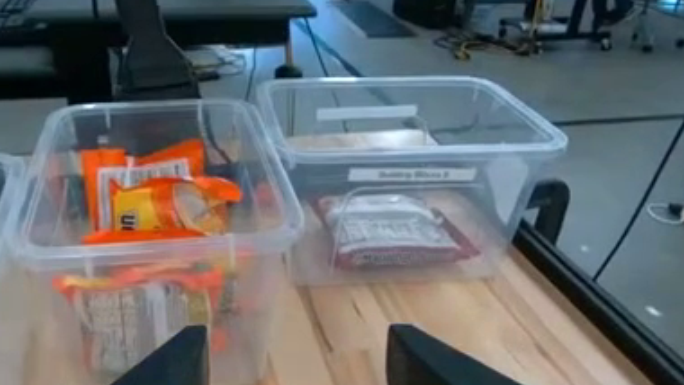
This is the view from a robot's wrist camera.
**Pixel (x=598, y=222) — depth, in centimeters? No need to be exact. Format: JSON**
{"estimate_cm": 246}

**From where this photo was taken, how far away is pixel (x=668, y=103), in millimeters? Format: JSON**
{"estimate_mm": 3777}

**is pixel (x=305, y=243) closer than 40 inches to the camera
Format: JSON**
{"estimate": true}

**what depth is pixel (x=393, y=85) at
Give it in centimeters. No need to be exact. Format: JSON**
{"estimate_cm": 67}

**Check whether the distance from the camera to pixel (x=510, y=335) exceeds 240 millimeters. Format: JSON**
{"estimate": true}

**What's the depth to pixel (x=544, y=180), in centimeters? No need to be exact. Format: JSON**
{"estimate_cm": 69}

